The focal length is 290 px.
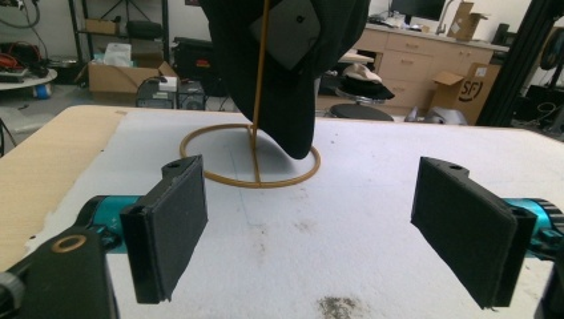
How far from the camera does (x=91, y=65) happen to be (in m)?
2.123

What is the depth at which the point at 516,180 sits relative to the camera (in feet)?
1.218

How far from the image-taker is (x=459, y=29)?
288.7 cm

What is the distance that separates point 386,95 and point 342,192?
64.75 inches

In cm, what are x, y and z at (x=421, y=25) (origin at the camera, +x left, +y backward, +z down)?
(-148.0, -301.8, -139.8)

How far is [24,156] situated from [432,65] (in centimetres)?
332.8

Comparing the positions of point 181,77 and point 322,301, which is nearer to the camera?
point 322,301

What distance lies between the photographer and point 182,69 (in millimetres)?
2623

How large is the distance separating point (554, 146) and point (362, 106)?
102.1 cm

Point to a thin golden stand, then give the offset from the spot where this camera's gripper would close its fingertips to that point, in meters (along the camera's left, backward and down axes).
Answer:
[250, 156], offset (0.045, -0.215, -0.009)

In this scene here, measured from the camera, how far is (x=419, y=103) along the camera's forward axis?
3079 millimetres

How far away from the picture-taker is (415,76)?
2.933m

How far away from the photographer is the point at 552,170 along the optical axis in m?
0.420

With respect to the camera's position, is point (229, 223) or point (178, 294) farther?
point (229, 223)

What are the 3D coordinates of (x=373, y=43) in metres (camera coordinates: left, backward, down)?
(-0.866, -2.692, -1.080)

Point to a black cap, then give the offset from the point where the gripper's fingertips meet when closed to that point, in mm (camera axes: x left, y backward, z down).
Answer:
(286, 60), offset (5, -182, -107)

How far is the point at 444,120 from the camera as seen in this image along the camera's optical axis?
2.310 metres

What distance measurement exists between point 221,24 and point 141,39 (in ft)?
8.849

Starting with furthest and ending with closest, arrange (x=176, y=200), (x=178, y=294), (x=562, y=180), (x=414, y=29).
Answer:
(x=414, y=29) → (x=562, y=180) → (x=178, y=294) → (x=176, y=200)
